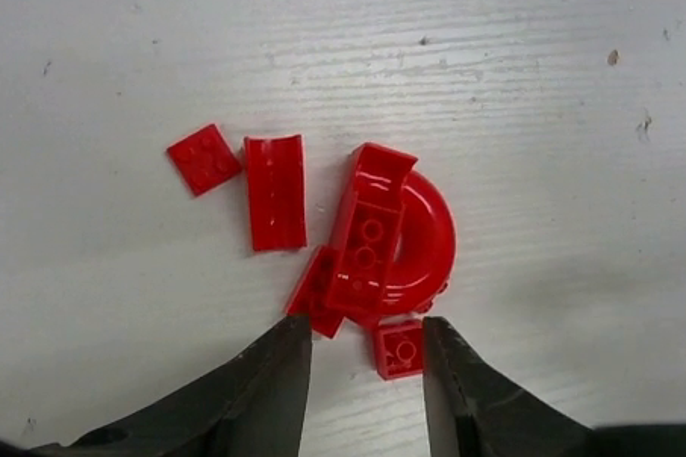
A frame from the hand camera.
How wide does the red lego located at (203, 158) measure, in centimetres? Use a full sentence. Edge to edge, the red lego located at (203, 158) spans 1.6 centimetres.
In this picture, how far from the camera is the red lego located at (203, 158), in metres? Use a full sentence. Seen from the camera, the red lego located at (203, 158) lies at a depth of 0.171 metres.
